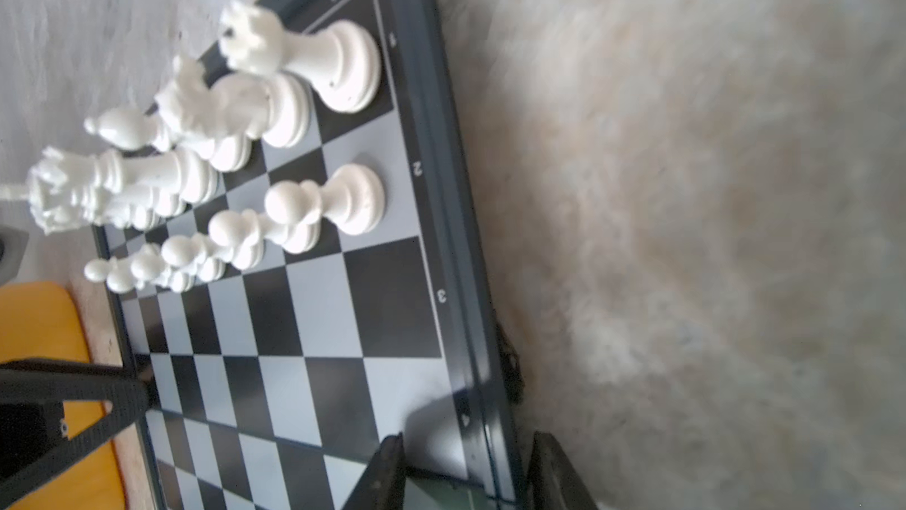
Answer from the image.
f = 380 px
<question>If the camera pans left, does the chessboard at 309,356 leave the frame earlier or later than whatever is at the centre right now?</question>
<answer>later</answer>
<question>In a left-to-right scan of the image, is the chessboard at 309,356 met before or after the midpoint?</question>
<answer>before</answer>
